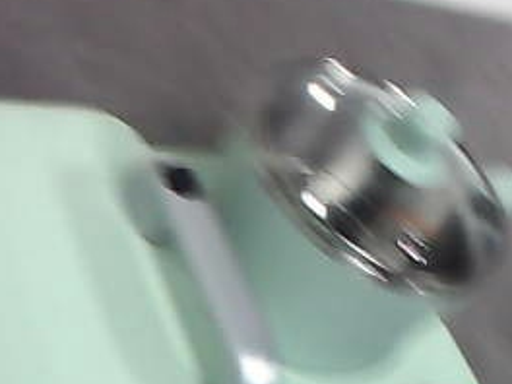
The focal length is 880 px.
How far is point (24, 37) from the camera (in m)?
0.612
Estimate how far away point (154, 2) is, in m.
0.723
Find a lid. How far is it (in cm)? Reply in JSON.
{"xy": [363, 156], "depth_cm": 44.7}
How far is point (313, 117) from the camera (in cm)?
49.7
